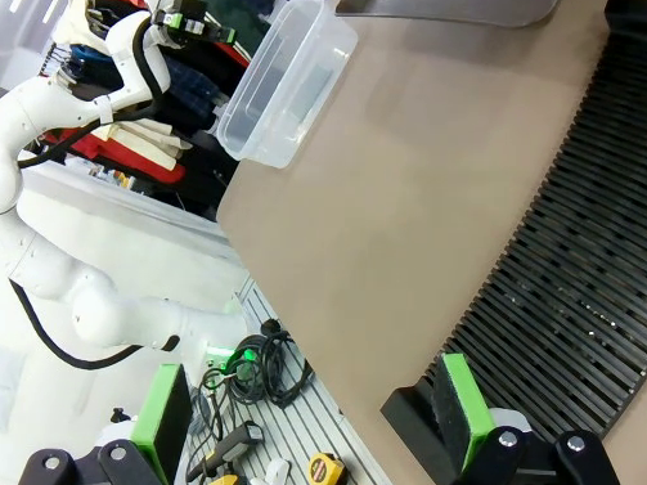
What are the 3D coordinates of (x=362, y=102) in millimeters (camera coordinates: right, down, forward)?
(63, -226, 726)

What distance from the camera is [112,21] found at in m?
1.634

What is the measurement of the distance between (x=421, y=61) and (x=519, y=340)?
43.6cm

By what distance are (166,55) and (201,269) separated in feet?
3.254

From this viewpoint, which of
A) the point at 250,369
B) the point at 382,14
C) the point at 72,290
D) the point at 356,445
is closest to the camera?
the point at 382,14

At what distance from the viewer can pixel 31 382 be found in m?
1.974

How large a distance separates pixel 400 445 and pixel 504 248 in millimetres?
229

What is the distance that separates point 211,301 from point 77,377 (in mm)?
824

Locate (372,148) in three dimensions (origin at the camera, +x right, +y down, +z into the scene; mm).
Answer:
(72, -137, 667)

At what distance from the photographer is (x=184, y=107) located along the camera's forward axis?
1879 mm

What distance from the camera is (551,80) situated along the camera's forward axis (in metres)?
0.442

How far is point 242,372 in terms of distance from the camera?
0.953 metres

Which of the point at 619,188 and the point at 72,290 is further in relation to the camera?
the point at 72,290

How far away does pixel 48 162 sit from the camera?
6.299 ft

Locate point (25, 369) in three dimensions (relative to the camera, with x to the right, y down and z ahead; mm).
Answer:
(-1486, 646, 1933)

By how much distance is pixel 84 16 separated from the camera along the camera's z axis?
154.0 cm

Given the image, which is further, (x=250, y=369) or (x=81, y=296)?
(x=250, y=369)

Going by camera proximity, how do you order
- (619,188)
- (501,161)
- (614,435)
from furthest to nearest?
(501,161) > (619,188) > (614,435)

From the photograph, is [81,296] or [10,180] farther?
[81,296]

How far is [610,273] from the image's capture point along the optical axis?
1.051 ft

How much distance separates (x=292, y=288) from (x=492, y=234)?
35.2 centimetres

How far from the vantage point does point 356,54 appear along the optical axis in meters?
0.791

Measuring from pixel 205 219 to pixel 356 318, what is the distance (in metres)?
2.003
